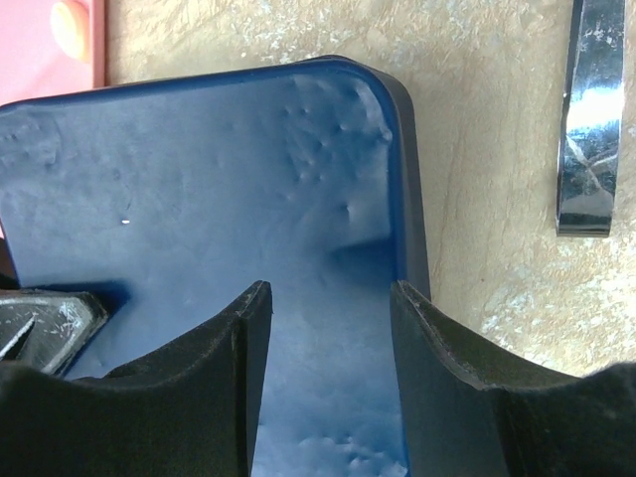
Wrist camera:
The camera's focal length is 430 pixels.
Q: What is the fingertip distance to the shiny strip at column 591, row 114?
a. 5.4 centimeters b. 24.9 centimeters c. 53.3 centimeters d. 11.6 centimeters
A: d
